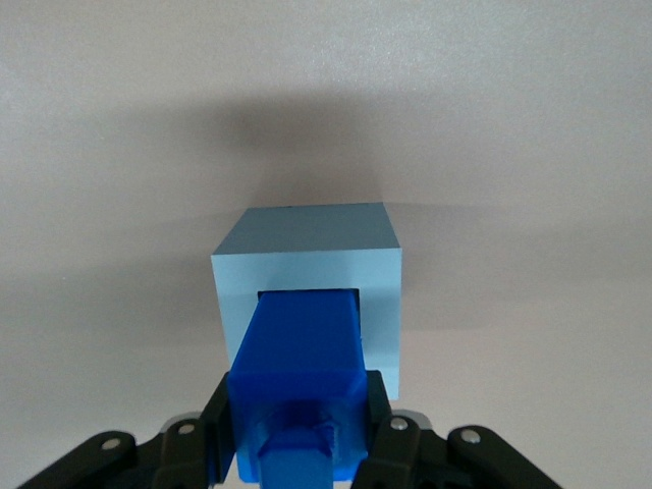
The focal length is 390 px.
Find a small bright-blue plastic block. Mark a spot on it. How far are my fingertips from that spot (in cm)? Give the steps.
Where the fingertips would meet: pixel (305, 380), depth ~ 15.5 cm
Small bright-blue plastic block: pixel (297, 376), depth ~ 13.4 cm
Forward = object depth - fingertip depth = 13.4 - 15.5 = -2.1 cm
Right of the fingertips ~ -0.1 cm
Down from the fingertips ~ -0.8 cm
Distance = sqrt(forward**2 + right**2 + down**2) = sqrt((-2.1)**2 + (-0.1)**2 + (-0.8)**2) = 2.2 cm
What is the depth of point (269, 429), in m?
0.132
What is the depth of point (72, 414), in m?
0.329
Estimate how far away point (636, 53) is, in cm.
22.2
